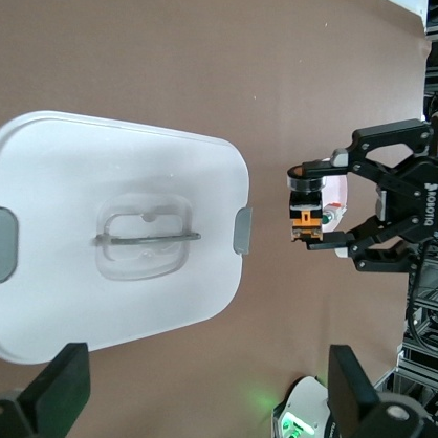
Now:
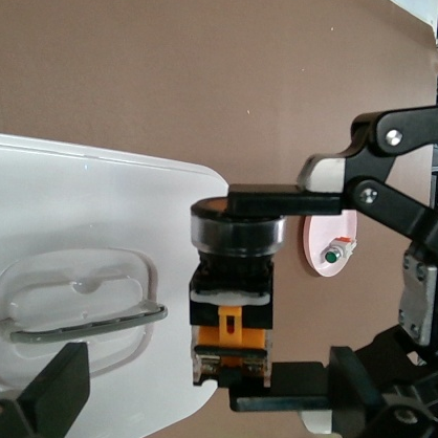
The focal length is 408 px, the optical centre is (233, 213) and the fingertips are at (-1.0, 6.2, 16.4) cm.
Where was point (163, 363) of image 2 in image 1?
[193, 276]
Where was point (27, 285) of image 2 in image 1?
[115, 214]
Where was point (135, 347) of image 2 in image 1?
[178, 262]
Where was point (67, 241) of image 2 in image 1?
[139, 187]
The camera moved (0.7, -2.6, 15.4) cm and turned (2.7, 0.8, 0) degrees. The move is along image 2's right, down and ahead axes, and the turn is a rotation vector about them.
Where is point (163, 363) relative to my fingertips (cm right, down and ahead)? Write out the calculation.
Same point in image 1: (193, 276)
Lens distortion: small
Corrected for the turn = (193, 276) rotated by (-2.7, -0.8, 0) degrees = (187, 296)
Shift in y = 296 - 363 = -67 px
Pixels from centre = 296 - 213 = 83 px
Depth = (focal length * move down - pixels from centre * move ahead) / shift = (408 * (-2.6) - 83 * 15.4) / (-67) = (-1060.8 - 1278.2) / (-67) = -2339 / (-67) = 34.9 cm
Right of the camera = (x - centre x) * depth / focal length = (163 - 233) * 34.9 / 408 = -6.0 cm
Down from the camera = (y - centre y) * depth / focal length = (363 - 213) * 34.9 / 408 = 12.8 cm
Offset = (right, down, depth) - fingertips = (-6.0, 12.8, 34.9) - (-1.0, 6.2, 16.4) = (-5.0, 6.6, 18.5) cm
If I closed now, would that point be between the fingertips? no
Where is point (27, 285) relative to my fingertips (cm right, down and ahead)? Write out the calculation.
Same point in image 1: (115, 214)
Lens distortion: small
Corrected for the turn = (115, 214) rotated by (-2.7, -0.8, 0) degrees = (109, 233)
Shift in x = 109 - 27 = 82 px
Pixels from centre = 109 - 233 = -124 px
Depth = (focal length * move right - pixels from centre * move ahead) / shift = (408 * 0.7 - (-124) * 15.4) / 82 = (285.6 - (-1909.6)) / 82 = 2195.2 / 82 = 26.8 cm
Right of the camera ≈ -13.7 cm
Down from the camera ≈ 4.8 cm
Offset = (right, down, depth) - fingertips = (-13.7, 4.8, 26.8) - (-1.0, 6.2, 16.4) = (-12.7, -1.4, 10.4) cm
If I closed now, would that point be between the fingertips? no
